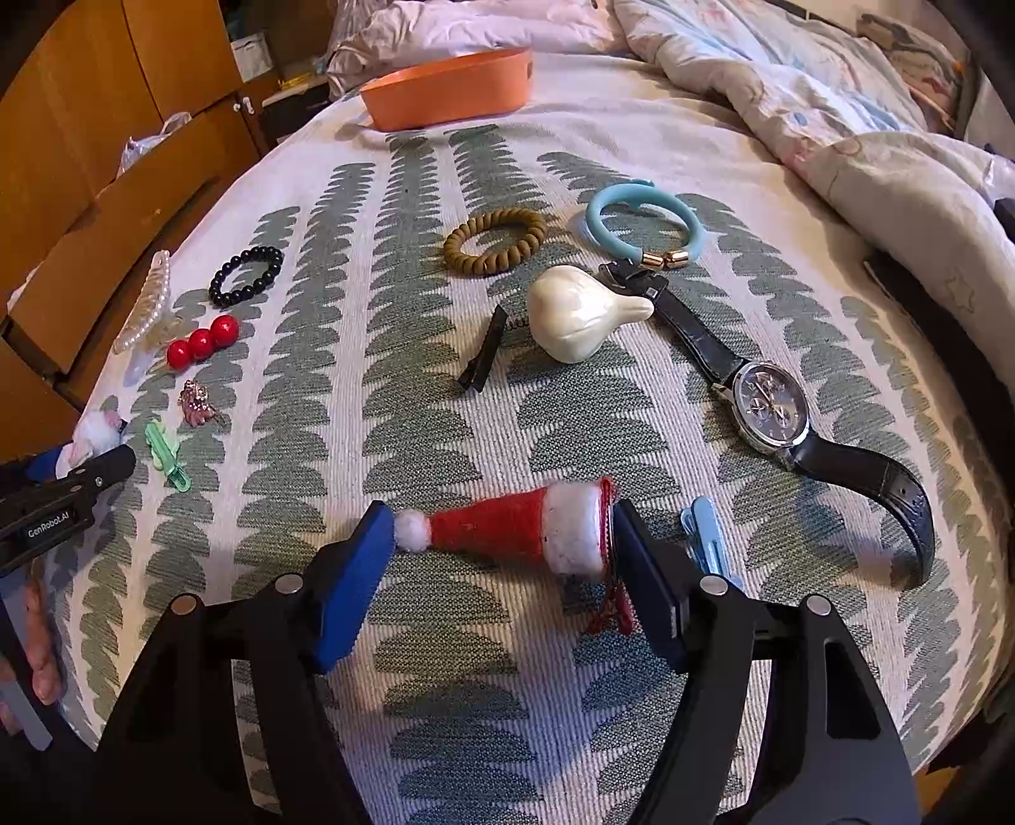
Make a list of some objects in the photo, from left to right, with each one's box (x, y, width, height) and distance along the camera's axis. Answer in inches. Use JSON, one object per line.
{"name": "black bead bracelet", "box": [209, 246, 75, 62], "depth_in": 9.4}
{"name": "orange plastic basket", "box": [360, 48, 172, 83], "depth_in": 11.8}
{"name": "brown spiral hair tie", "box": [443, 207, 104, 68], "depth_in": 7.0}
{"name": "black hair clip", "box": [457, 305, 51, 87], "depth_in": 5.6}
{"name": "white garlic bulb", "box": [527, 265, 127, 99], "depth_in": 4.7}
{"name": "light blue bracelet", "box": [586, 180, 119, 90], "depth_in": 7.0}
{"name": "black leather wristwatch", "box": [601, 261, 333, 323], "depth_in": 4.9}
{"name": "blue hair clip", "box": [680, 496, 64, 95], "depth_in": 4.1}

